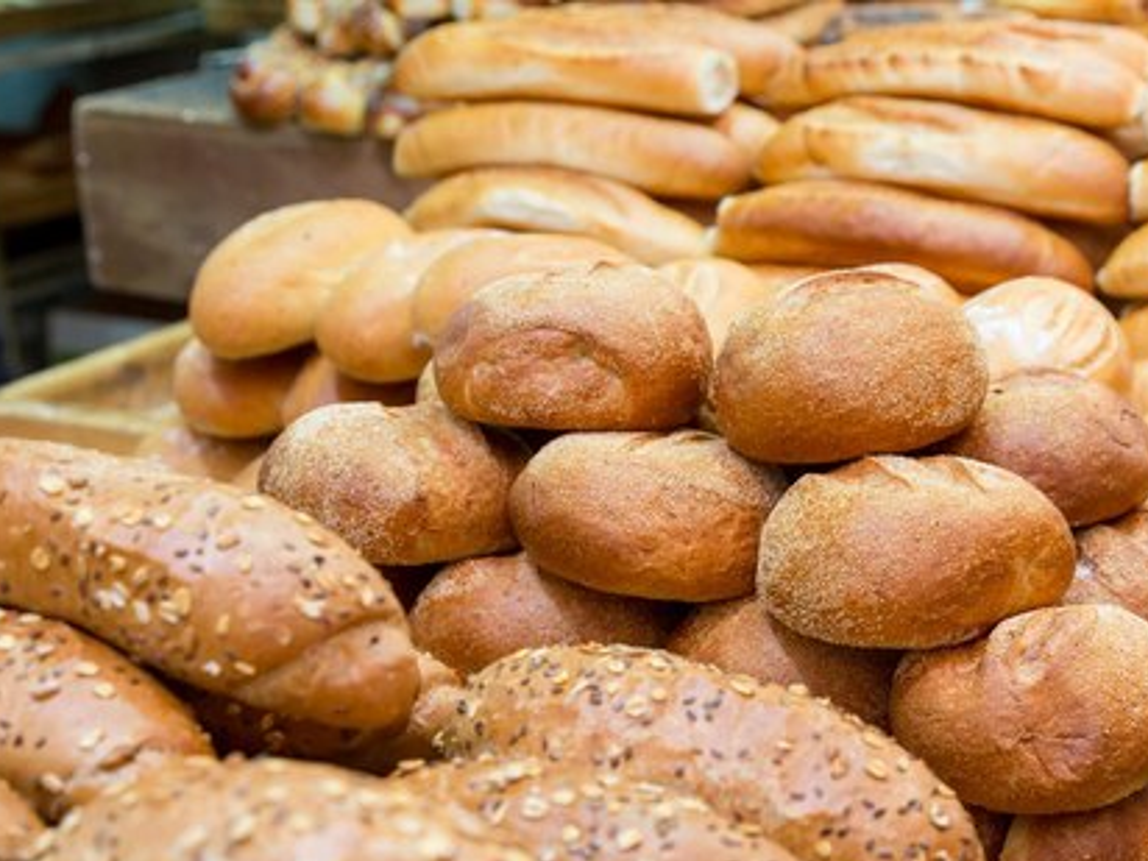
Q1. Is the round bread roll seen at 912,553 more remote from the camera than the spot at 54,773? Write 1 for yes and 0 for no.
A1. 1

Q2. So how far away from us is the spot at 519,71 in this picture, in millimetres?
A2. Around 1610mm.

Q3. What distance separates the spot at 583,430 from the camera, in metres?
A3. It's 1.155m away.

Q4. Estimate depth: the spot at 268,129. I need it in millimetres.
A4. Around 1941mm.

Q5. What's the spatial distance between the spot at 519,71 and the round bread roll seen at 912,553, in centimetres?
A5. 61.9cm

